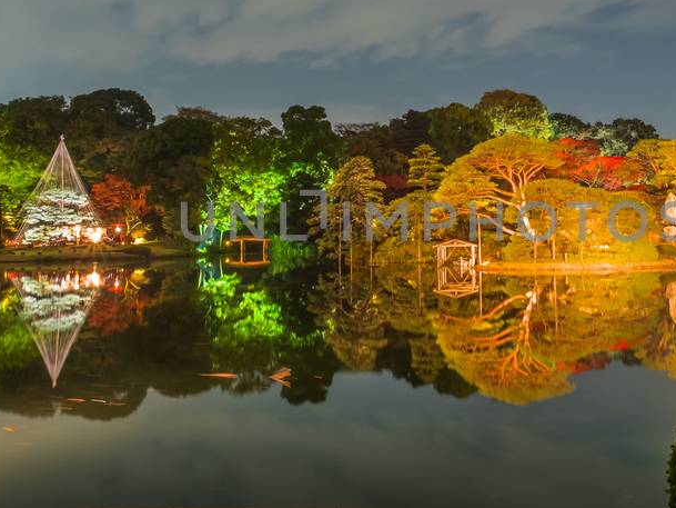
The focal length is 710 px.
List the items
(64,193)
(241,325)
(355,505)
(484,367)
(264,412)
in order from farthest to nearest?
1. (64,193)
2. (241,325)
3. (484,367)
4. (264,412)
5. (355,505)

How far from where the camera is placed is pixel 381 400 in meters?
8.52

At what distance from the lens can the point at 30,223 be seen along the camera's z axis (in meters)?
40.4

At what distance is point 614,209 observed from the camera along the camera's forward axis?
26022 millimetres

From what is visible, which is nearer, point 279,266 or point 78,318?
point 78,318

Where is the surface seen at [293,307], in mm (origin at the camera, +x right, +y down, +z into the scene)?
(-962, 1273, 17632)

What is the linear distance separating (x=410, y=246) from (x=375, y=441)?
23.6 m

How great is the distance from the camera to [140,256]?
4075cm

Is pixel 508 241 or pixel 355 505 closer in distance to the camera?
pixel 355 505

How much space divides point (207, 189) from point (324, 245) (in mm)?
9599

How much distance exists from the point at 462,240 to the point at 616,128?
41.0 meters

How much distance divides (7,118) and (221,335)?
123 feet

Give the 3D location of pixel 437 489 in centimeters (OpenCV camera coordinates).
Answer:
(83, 186, 564)

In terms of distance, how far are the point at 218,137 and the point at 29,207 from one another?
1062 centimetres

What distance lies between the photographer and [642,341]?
11.1m

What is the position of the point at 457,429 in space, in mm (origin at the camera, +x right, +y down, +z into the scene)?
(1264, 1783, 7203)

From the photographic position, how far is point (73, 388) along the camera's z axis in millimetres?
9618

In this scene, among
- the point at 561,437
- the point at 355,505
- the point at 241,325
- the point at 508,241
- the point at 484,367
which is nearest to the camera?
the point at 355,505

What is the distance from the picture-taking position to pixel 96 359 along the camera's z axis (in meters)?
11.4

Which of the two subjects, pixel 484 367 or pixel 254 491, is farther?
pixel 484 367

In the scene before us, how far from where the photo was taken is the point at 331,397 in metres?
8.81

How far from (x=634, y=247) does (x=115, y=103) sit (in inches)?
2167

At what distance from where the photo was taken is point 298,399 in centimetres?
880
